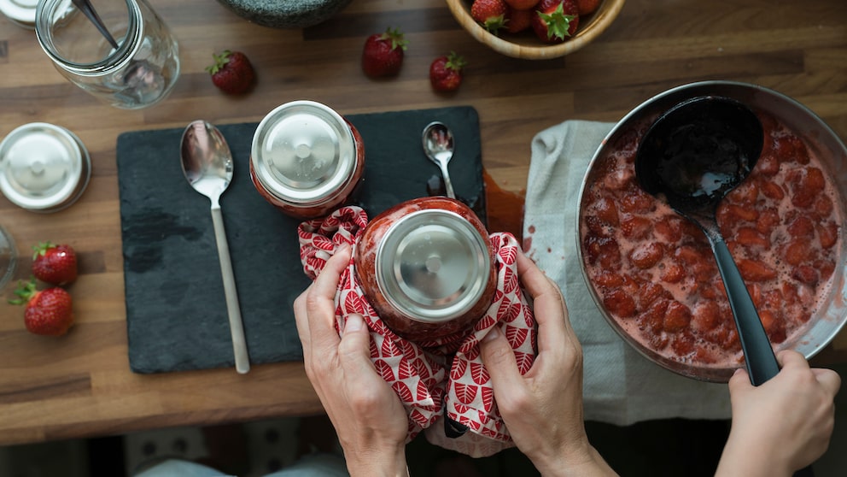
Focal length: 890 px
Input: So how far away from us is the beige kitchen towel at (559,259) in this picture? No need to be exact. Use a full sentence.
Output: Seen from the camera, the beige kitchen towel at (559,259) lies at a depth of 71 centimeters.
